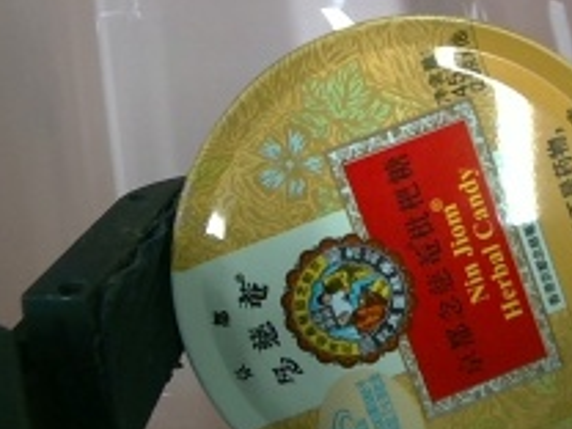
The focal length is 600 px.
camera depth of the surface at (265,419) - 3.3 inches
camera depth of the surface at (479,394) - 3.2 inches
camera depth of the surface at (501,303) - 3.1 inches
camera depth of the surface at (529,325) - 3.1 inches
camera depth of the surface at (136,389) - 3.1 inches
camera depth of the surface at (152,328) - 3.2 inches
